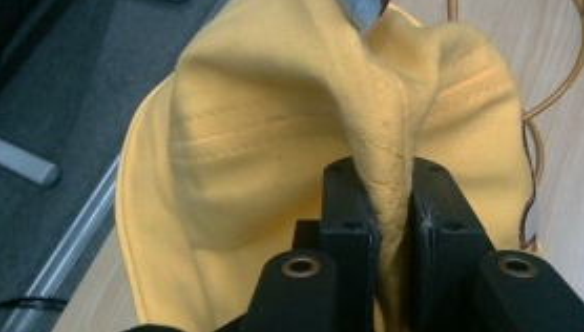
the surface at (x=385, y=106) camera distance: 8.8 cm
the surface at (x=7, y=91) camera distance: 172.6 cm
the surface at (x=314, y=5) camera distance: 9.8 cm
